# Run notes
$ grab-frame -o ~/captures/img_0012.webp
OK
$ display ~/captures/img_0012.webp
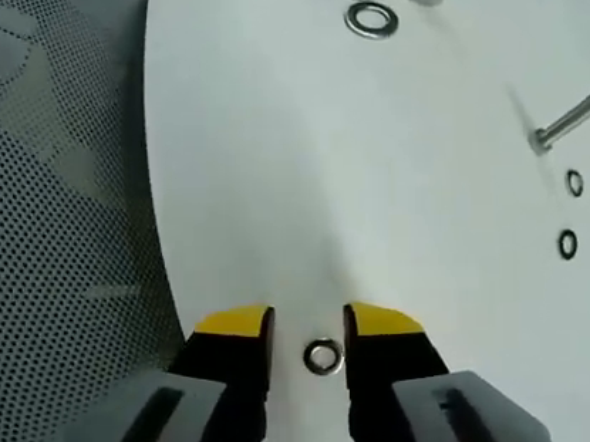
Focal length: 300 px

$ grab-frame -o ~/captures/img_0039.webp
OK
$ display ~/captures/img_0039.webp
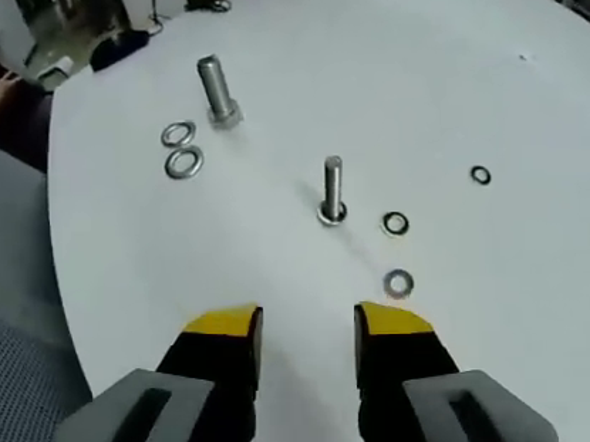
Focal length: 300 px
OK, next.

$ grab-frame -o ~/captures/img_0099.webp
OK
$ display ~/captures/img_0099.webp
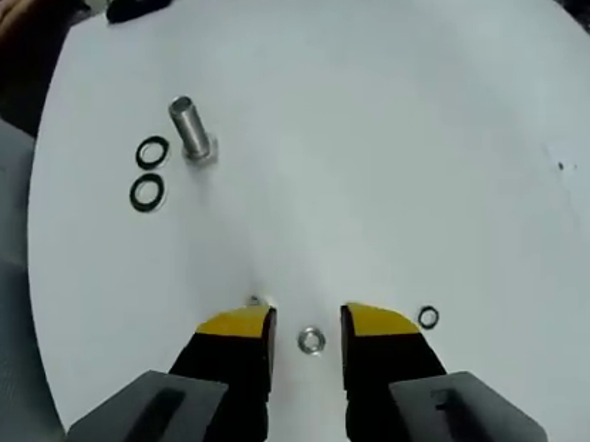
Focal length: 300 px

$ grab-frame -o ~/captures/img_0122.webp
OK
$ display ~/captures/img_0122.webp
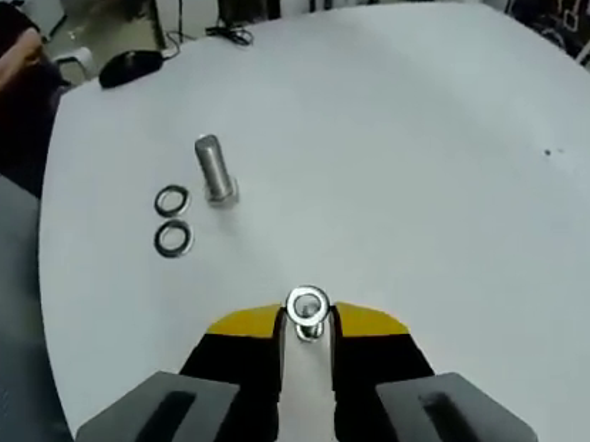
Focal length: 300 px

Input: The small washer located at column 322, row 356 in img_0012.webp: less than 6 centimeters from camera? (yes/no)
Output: no
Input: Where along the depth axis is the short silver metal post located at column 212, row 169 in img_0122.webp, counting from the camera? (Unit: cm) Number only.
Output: 22.1
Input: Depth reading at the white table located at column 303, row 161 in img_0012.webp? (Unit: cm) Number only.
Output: 15.1
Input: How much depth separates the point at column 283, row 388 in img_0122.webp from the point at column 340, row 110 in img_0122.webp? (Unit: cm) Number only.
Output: 14.4
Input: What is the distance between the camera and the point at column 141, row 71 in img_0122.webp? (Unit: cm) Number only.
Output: 37.7
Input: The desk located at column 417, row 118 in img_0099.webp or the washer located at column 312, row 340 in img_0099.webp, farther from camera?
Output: desk
